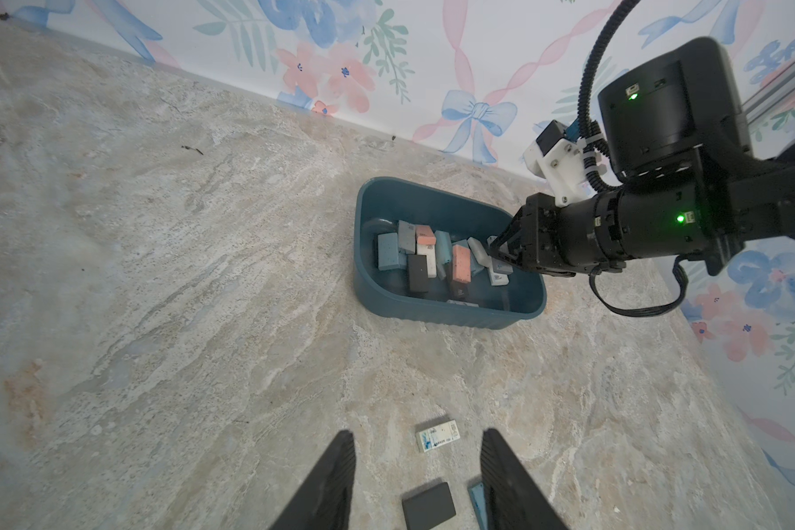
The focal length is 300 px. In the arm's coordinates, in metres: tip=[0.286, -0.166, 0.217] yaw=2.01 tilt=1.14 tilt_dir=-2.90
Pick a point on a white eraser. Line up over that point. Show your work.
White eraser: pixel (433, 437)
Going straight down, the gripper lands at: (325, 480)
Offset right in the image ≈ 0.095 m
Offset up in the image ≈ 0.034 m
Image right, in the arm's axes = (cos(yaw), sin(yaw)) = (cos(2.01), sin(2.01)) = (-0.425, 0.905)
Image up, in the arm's axes = (-sin(yaw), cos(yaw)) = (-0.905, -0.425)
Move = offset right × image right + offset up × image up = 0.095 × (-0.425, 0.905) + 0.034 × (-0.905, -0.425) = (-0.071, 0.072) m
Goal = tip + move = (0.286, -0.166) + (-0.071, 0.072) = (0.215, -0.094) m
Distance to move = √((-0.071)² + 0.072²) = 0.101 m
Lined up already (within 0.02 m)? 0.101 ≥ 0.02, so no
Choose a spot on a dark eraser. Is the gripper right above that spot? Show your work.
Dark eraser: pixel (427, 509)
Going straight down, the gripper lands at: (325, 480)
Offset right in the image ≈ 0.089 m
Offset up in the image ≈ -0.019 m
Image right, in the arm's axes = (cos(yaw), sin(yaw)) = (cos(2.01), sin(2.01)) = (-0.425, 0.905)
Image up, in the arm's axes = (-sin(yaw), cos(yaw)) = (-0.905, -0.425)
Move = offset right × image right + offset up × image up = 0.089 × (-0.425, 0.905) + (-0.019) × (-0.905, -0.425) = (-0.021, 0.089) m
Goal = tip + move = (0.286, -0.166) + (-0.021, 0.089) = (0.265, -0.077) m
Distance to move = √((-0.021)² + 0.089²) = 0.091 m
Lined up (within 0.02 m)? 0.091 ≥ 0.02, so no
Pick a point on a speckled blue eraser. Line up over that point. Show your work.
Speckled blue eraser: pixel (389, 243)
Going straight down, the gripper lands at: (325, 480)
Offset right in the image ≈ 0.031 m
Offset up in the image ≈ 0.225 m
Image right, in the arm's axes = (cos(yaw), sin(yaw)) = (cos(2.01), sin(2.01)) = (-0.425, 0.905)
Image up, in the arm's axes = (-sin(yaw), cos(yaw)) = (-0.905, -0.425)
Move = offset right × image right + offset up × image up = 0.031 × (-0.425, 0.905) + 0.225 × (-0.905, -0.425) = (-0.217, -0.068) m
Goal = tip + move = (0.286, -0.166) + (-0.217, -0.068) = (0.069, -0.234) m
Distance to move = √((-0.217)² + (-0.068)²) = 0.227 m
Lined up already (within 0.02 m)? 0.227 ≥ 0.02, so no
